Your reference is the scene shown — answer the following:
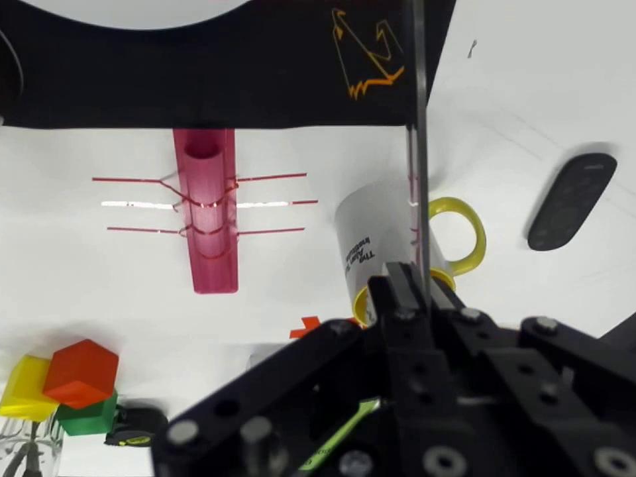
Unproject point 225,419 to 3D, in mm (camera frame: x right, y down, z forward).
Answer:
(-18, 36, 89)

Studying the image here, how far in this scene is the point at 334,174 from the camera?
0.38 meters

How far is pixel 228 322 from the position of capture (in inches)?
20.16

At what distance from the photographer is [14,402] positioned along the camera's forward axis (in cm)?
48.2

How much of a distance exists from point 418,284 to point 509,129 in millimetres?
273

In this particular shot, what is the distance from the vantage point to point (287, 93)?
0.32 metres

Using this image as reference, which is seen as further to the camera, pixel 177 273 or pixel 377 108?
pixel 177 273

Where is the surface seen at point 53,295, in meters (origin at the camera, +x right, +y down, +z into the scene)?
(-0.258, 0.055, 0.442)

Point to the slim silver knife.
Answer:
(421, 159)

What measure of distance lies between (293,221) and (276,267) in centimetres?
6.5

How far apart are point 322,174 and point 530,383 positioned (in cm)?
30.2

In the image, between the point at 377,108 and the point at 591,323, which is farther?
the point at 591,323

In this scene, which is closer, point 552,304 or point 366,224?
point 366,224

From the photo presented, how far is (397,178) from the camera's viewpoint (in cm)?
39.0

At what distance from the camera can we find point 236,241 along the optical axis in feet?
1.37

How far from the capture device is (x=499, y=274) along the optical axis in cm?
50.9

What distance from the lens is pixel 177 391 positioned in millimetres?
610

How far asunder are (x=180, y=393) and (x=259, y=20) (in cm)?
50.3
